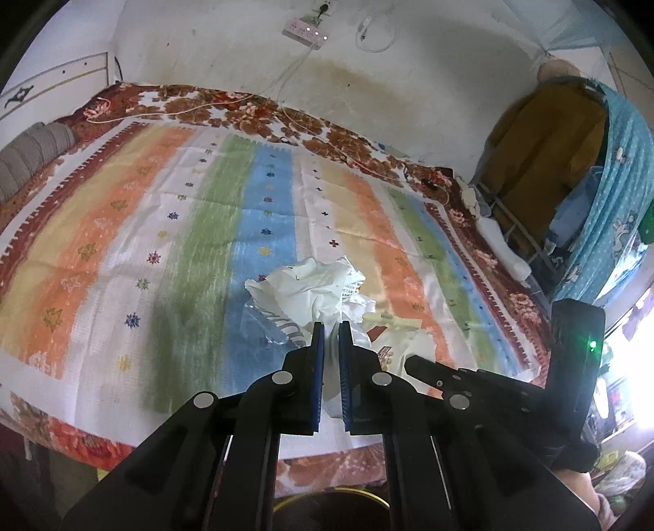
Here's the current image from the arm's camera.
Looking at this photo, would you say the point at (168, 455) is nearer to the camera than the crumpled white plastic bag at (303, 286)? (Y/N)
Y.
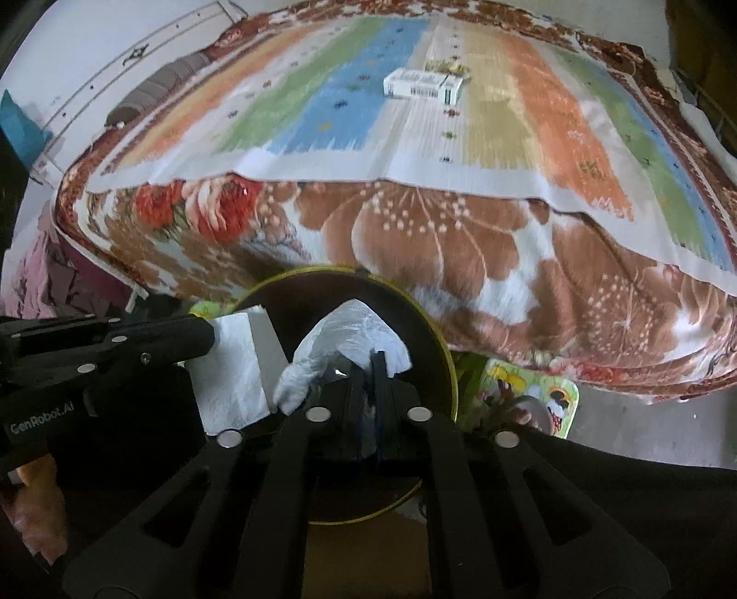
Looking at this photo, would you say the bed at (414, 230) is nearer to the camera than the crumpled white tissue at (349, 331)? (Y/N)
N.
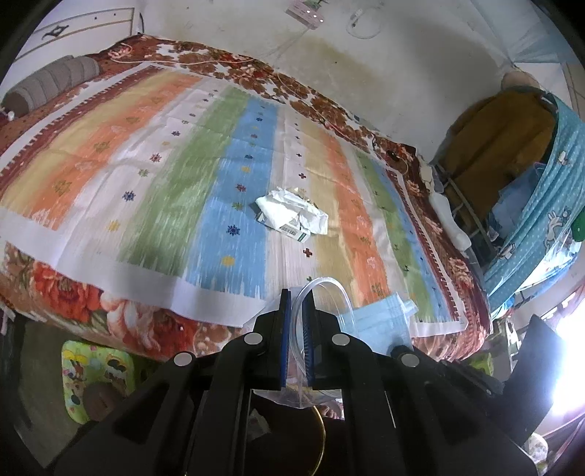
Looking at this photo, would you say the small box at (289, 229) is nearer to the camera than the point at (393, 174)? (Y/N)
Y.
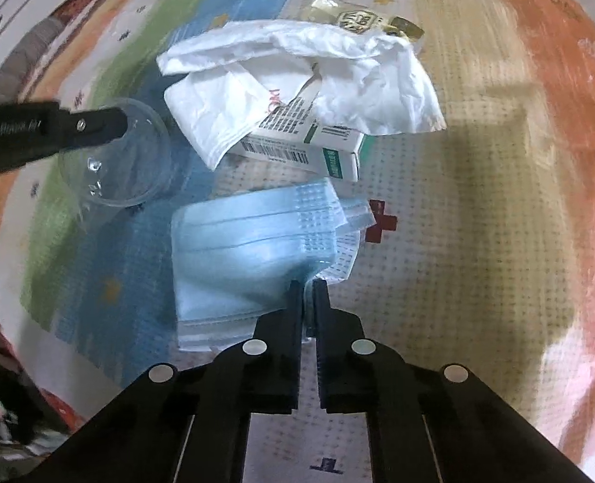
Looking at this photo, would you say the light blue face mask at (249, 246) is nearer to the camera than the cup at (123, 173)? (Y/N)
Y.
